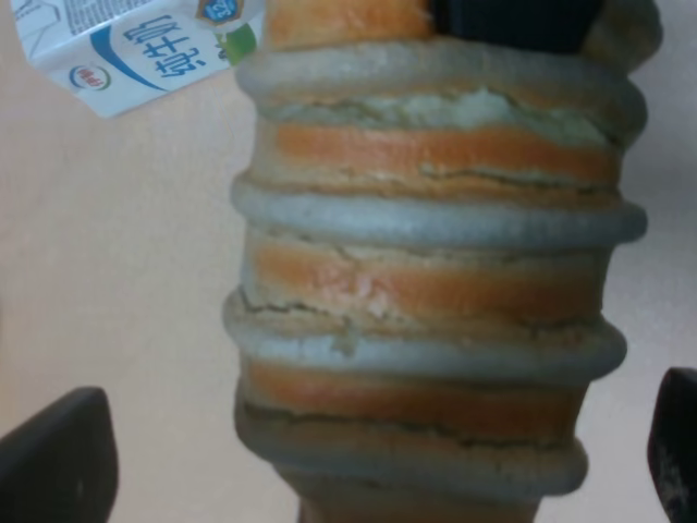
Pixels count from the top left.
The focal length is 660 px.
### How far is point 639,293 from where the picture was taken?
28.6 cm.

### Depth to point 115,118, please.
34.1 cm.

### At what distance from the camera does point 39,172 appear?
34.4 cm.

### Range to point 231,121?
32.9 cm.

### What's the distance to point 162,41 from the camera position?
30.1 cm.

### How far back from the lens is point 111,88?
32.1 cm.

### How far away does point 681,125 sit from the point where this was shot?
29.5 cm.

